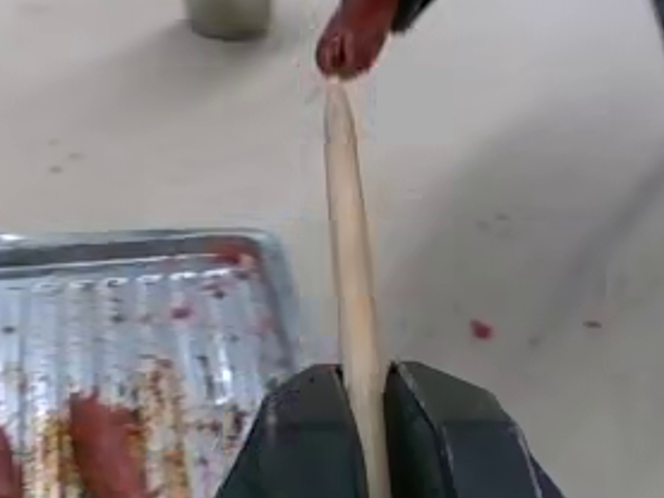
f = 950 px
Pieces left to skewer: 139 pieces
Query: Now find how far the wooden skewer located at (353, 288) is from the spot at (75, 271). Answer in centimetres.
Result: approximately 26.4 cm
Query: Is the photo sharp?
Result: No, it is rather blurry and lacks fine detail.
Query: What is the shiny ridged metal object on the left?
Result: Tray
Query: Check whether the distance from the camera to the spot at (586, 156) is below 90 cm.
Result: yep
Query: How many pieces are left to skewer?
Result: There are 139 pieces left to skewer.
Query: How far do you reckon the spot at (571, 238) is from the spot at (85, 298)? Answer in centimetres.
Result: approximately 19.9 cm
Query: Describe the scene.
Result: A dark two-jawed gripper holds a long, pale, pointed stick with a reddish piece at its far tip. To the left is a shiny ridged metal tray with red pieces and dark and orange-brown stains on it. The pale surface around it has a few small red specks, and the base of a container shows at the top.
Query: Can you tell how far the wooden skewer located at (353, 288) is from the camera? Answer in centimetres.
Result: approximately 11.1 cm
